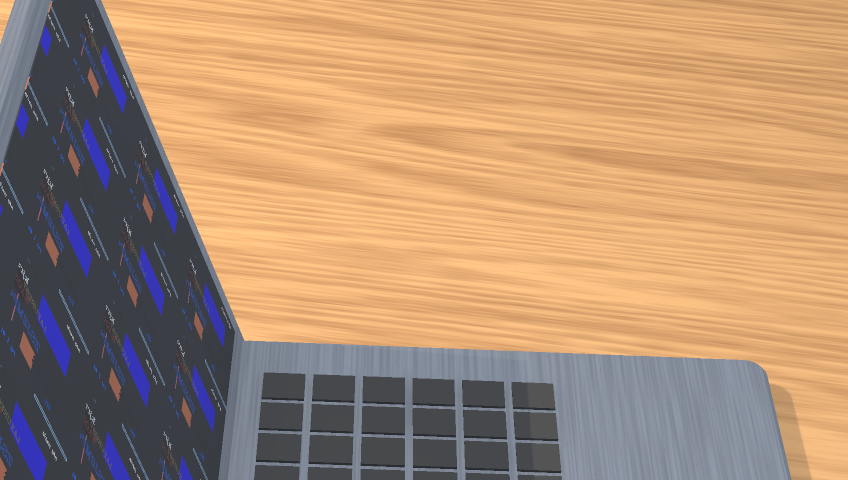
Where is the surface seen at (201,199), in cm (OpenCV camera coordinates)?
(-9.8, -1.8, 98.4)

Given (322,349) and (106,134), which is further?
(322,349)

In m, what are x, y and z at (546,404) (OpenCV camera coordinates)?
(0.046, 0.062, 0.847)

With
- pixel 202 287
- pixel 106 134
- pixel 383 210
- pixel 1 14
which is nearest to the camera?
pixel 106 134

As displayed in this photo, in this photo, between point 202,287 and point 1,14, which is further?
point 1,14

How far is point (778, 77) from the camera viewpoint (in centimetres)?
110.9

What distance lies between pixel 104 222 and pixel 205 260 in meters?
0.121

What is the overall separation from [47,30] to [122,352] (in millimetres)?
107

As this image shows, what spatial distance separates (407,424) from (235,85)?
291mm

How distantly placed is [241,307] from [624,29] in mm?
321

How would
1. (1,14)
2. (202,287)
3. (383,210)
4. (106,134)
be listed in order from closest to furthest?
(106,134) → (202,287) → (383,210) → (1,14)

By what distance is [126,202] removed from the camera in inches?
29.96

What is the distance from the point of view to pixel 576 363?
2.863 feet

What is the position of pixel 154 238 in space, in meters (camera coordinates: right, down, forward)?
(-0.095, -0.001, 0.784)

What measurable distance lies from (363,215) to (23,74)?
1.018 feet

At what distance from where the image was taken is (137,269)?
75.4cm

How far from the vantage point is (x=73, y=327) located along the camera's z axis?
671mm

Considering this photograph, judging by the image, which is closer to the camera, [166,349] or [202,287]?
[166,349]

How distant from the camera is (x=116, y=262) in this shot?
73.2 centimetres

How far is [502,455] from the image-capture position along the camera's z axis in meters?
0.819

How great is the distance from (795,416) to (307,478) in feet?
0.655

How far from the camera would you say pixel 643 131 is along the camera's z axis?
1.056m

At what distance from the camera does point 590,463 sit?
0.820 m
